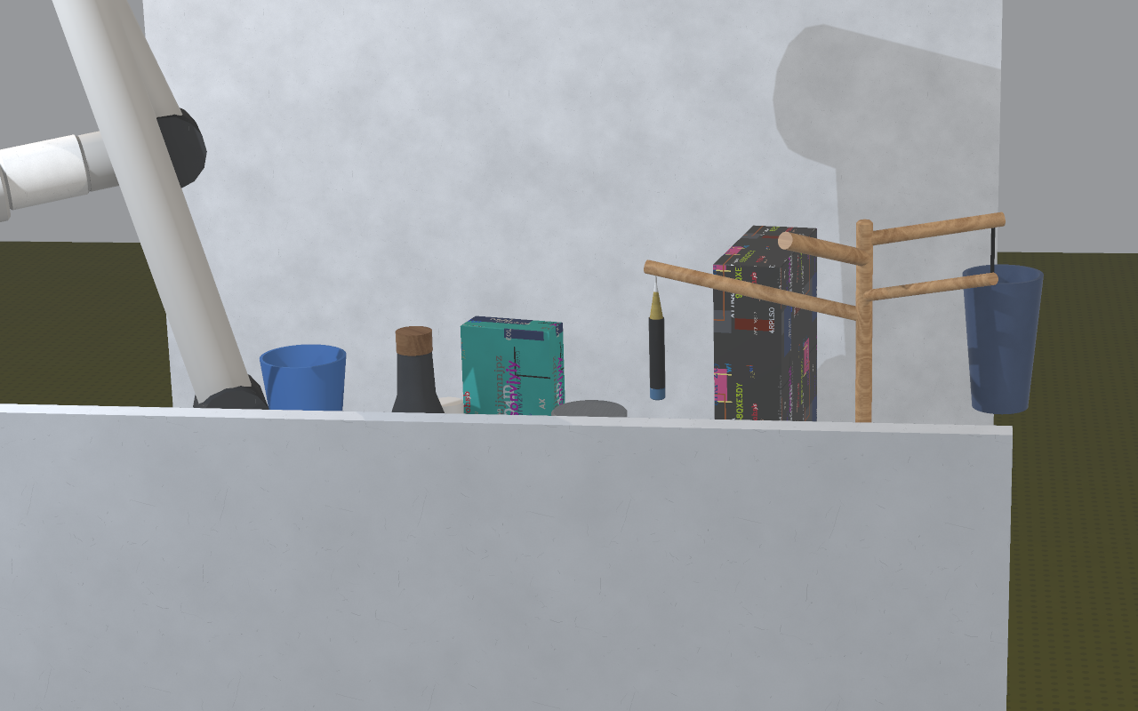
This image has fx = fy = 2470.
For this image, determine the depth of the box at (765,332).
That's 2.27 meters.
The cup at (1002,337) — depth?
The cup at (1002,337) sits about 2.02 meters away.
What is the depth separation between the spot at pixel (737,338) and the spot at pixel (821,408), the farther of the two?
It's 0.43 meters deeper.
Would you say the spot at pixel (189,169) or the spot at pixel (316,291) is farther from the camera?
The spot at pixel (316,291) is the more distant one.
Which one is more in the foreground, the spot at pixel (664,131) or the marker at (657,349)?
Looks like the marker at (657,349).
